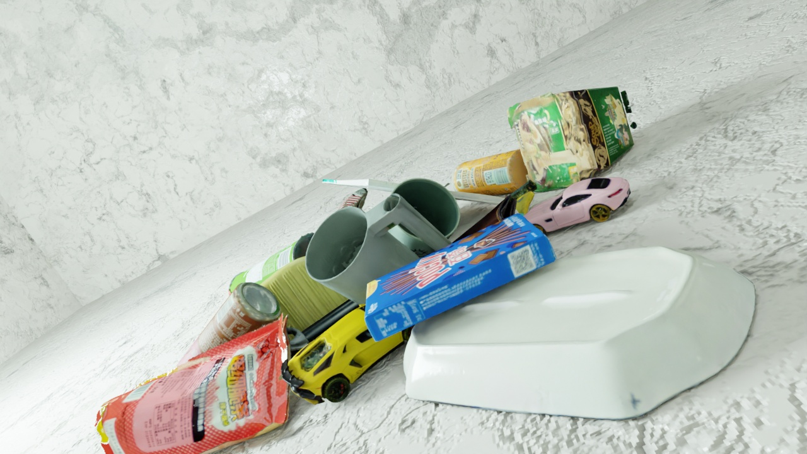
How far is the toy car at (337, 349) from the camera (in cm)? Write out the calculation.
Edges: (282, 375), (408, 330)
Actual size ~ 12.3 cm
Size in pixels = sqrt((408 - 282)**2 + (375 - 330)**2) = 134 px
Focal length ~ 580 px
Depth = focal length * actual size / size in pixels = 580 * 12.3 / 134 = 53.2 cm
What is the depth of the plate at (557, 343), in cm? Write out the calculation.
Edges: (411, 332), (748, 332)
Actual size ~ 24.3 cm
Size in pixels = 748 - 411 = 337 px
Depth = focal length * actual size / size in pixels = 580 * 24.3 / 337 = 41.8 cm
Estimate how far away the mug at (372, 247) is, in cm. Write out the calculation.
Edges: (316, 281), (417, 211)
Actual size ~ 12.7 cm
Size in pixels = sqrt((417 - 316)**2 + (281 - 211)**2) = 123 px
Depth = focal length * actual size / size in pixels = 580 * 12.7 / 123 = 59.9 cm
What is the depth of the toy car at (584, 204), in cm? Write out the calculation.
Edges: (524, 215), (629, 194)
Actual size ~ 11.1 cm
Size in pixels = sqrt((629 - 524)**2 + (215 - 194)**2) = 107 px
Depth = focal length * actual size / size in pixels = 580 * 11.1 / 107 = 60.2 cm
